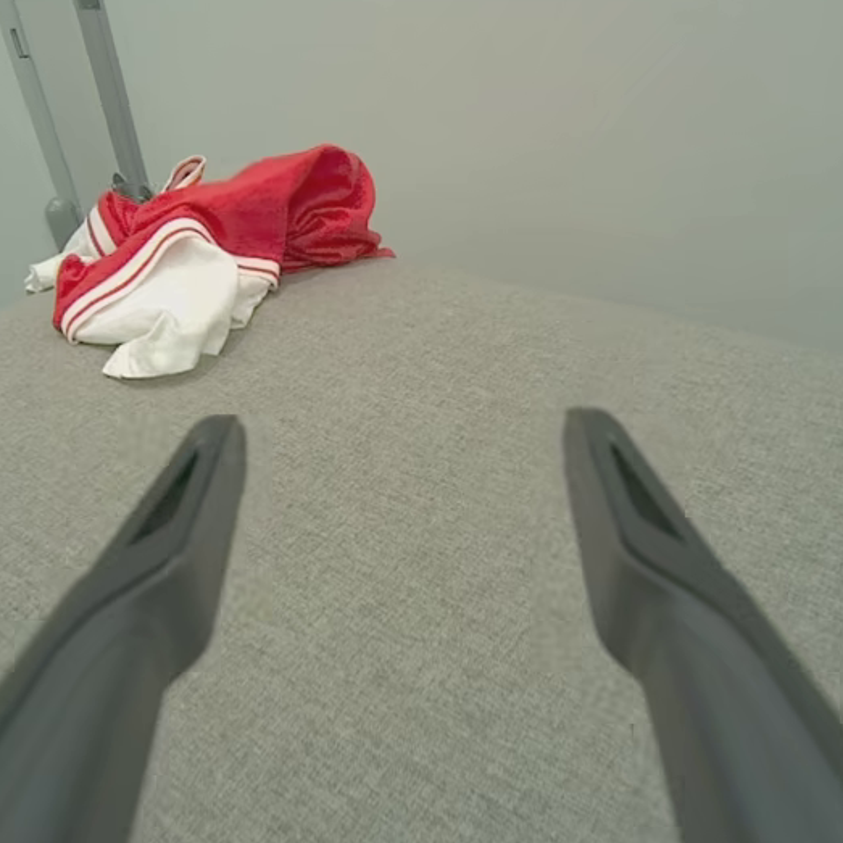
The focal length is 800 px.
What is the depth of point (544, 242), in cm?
76.7
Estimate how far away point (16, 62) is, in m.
0.98
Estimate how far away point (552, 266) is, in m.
0.77
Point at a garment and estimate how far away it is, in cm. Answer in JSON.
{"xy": [223, 231], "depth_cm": 44.8}
